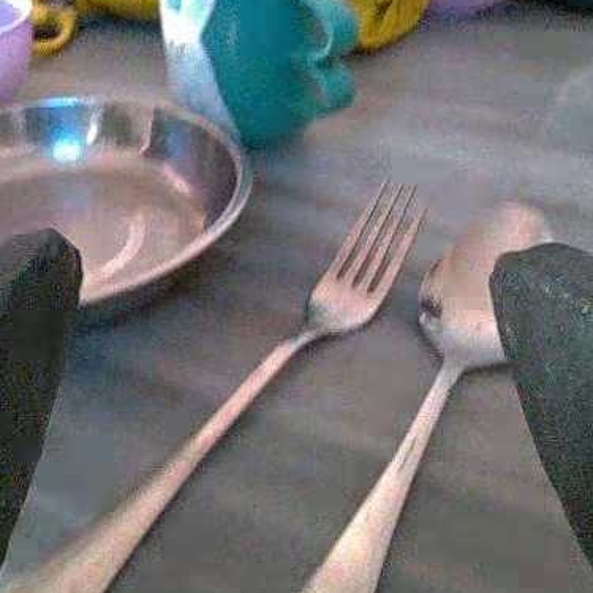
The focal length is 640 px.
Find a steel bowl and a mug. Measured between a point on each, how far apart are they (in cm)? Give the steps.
Steel bowl: at (143, 185), depth: about 28.0 cm
Mug: at (255, 27), depth: about 27.6 cm
Gap in the image plane: about 8.4 cm
Depth gap = 28.0 - 27.6 = 0.4 cm
Distance = sqrt(gap in the image plane^2 + depth gap^2) = sqrt(8.4^2 + 0.4^2) = 8.4 cm
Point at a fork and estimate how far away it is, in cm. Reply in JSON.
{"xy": [347, 298], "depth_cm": 22.6}
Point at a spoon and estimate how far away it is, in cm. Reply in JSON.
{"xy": [459, 321], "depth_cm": 20.4}
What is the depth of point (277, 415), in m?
0.188
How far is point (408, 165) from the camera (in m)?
0.309
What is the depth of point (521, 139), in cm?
33.0
